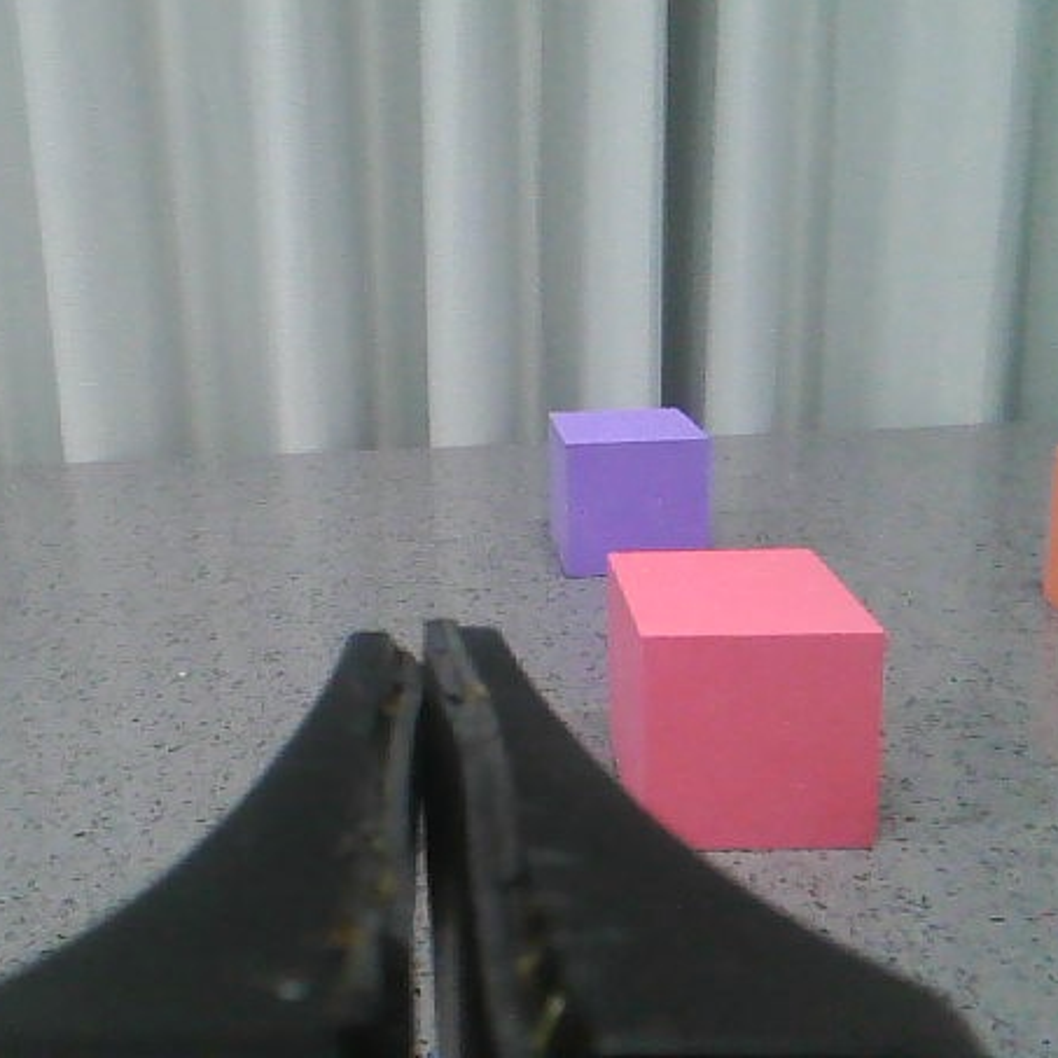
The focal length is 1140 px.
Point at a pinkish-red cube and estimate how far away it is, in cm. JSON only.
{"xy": [746, 655], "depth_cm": 28.7}
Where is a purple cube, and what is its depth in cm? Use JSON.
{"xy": [631, 472], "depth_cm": 48.3}
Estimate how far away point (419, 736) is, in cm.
11.0
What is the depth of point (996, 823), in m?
0.308
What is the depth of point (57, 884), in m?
0.299
